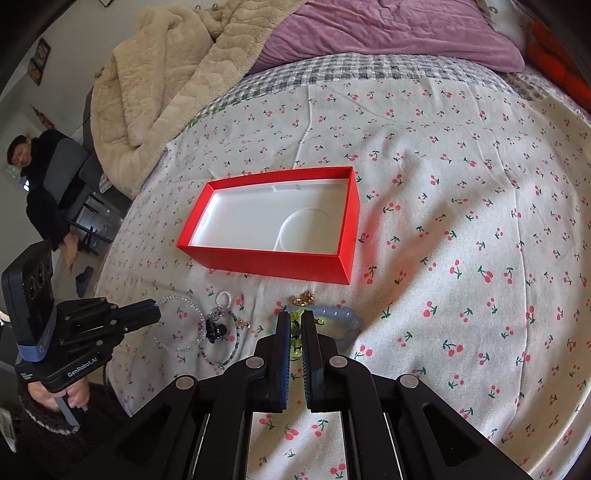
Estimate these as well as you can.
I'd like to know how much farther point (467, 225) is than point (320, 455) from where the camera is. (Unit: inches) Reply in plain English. The extra depth of point (467, 225) over point (320, 455) is 1.0 inches.
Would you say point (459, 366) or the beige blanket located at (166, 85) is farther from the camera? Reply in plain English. Between point (459, 366) and the beige blanket located at (166, 85), the one lying at greater depth is the beige blanket located at (166, 85).
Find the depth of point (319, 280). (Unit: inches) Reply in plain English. Looking through the camera, point (319, 280) is about 8.2 inches away.
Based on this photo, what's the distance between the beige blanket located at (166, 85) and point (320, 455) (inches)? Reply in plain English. The Euclidean distance from the beige blanket located at (166, 85) to point (320, 455) measures 38.4 inches.
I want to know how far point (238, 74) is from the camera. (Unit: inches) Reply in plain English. Point (238, 74) has a depth from the camera of 17.4 inches.
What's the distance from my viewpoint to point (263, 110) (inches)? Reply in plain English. The z-distance from the camera to point (263, 110) is 13.9 inches.
